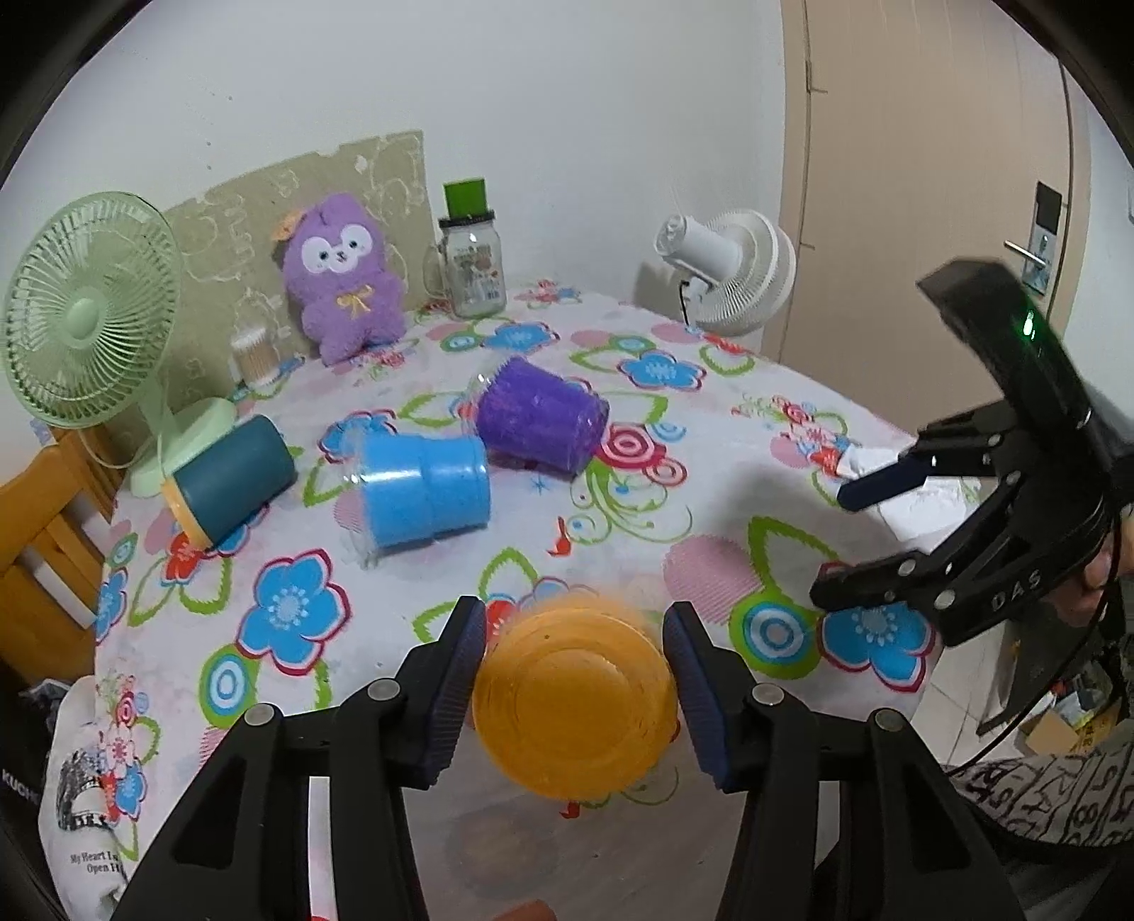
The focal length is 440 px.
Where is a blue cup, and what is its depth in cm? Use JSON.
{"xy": [423, 487], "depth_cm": 22.5}
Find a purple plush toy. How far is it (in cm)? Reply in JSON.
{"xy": [337, 273], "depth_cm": 41.6}
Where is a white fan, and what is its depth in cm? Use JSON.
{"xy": [738, 260], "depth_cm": 72.1}
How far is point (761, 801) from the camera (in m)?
0.049
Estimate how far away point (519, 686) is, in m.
0.101
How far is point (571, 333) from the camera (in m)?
0.480
